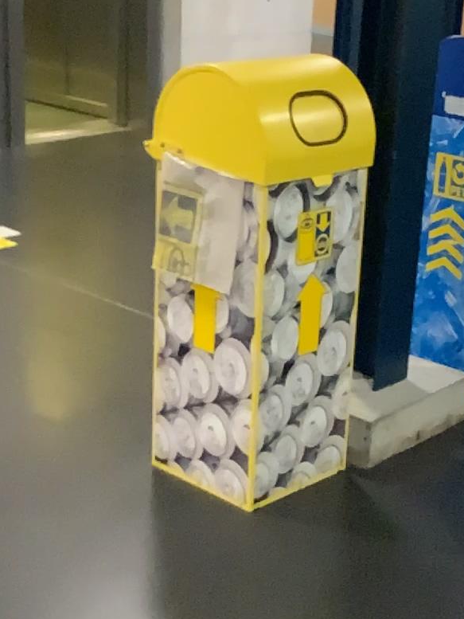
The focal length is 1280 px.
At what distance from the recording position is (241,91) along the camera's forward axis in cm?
294

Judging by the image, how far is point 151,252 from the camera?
127 inches

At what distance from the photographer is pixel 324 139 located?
2940 mm

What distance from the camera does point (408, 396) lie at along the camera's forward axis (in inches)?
145

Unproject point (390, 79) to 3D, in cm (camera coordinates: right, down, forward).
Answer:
(42, -61, 336)

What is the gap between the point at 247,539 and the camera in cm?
301

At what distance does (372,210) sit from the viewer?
3417 mm

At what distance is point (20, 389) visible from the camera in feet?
12.4

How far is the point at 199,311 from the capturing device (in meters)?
3.08

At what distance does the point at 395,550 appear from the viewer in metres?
2.96
